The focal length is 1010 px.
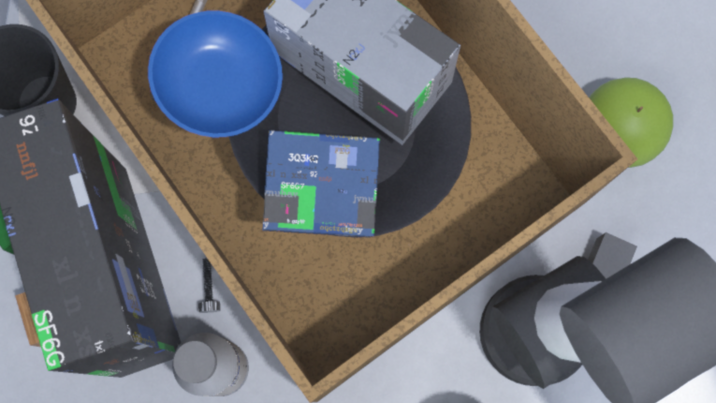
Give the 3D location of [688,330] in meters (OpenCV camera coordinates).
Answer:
(0.175, 0.068, 0.533)

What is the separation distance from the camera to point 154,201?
2.993 feet

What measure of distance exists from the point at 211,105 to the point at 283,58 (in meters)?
0.074

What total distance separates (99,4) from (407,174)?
31.3 centimetres

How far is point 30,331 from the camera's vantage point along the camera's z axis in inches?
33.28

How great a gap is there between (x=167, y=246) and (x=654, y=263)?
0.484 m

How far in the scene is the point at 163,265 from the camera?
0.901 metres

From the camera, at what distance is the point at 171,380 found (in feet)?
2.893

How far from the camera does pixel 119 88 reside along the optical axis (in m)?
0.927

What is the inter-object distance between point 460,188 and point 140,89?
0.308m

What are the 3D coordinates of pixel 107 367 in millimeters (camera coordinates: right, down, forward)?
(-191, 127, 769)

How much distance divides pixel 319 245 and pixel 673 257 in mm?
405

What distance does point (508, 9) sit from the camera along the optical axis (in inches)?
30.24

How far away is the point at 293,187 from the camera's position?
76.7 cm

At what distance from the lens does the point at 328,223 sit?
2.520 feet

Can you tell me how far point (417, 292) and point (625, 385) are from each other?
0.372 metres

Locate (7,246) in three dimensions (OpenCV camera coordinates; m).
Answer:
(-0.303, 0.038, 0.872)

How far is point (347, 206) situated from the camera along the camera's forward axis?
770 mm
